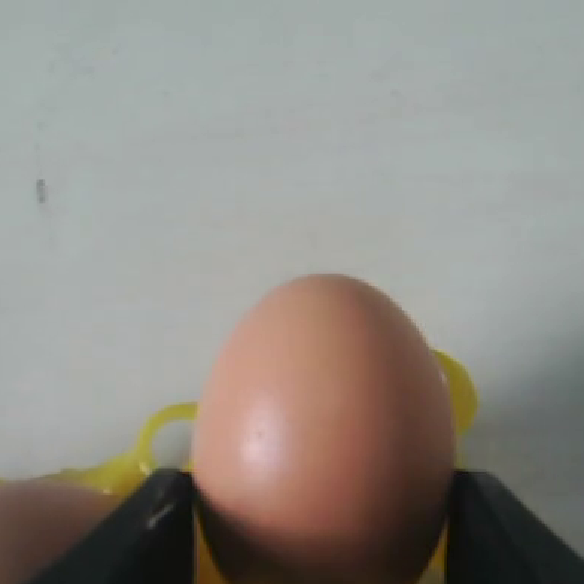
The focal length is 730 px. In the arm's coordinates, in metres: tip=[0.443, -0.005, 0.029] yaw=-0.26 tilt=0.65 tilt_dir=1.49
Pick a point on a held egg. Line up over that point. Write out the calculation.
Held egg: pixel (324, 404)
Going straight down, the gripper lands at: (325, 520)
Offset right in the picture: about 0.002 m
Offset up in the picture: about 0.015 m
Picture right, in the arm's axes = (cos(yaw), sin(yaw)) = (cos(-0.26), sin(-0.26)) = (0.966, -0.257)
Picture up, in the arm's axes = (-sin(yaw), cos(yaw)) = (0.257, 0.966)
Move = offset right * picture right + offset up * picture up = 0.002 * (0.966, -0.257) + 0.015 * (0.257, 0.966) = (0.006, 0.014) m
New position = tip + move = (0.443, -0.005) + (0.006, 0.014) = (0.449, 0.009) m
Distance to move = sqrt(0.006^2 + 0.014^2) = 0.015 m
Lined up before the move (within 0.02 m)? 0.015 < 0.02, so yes
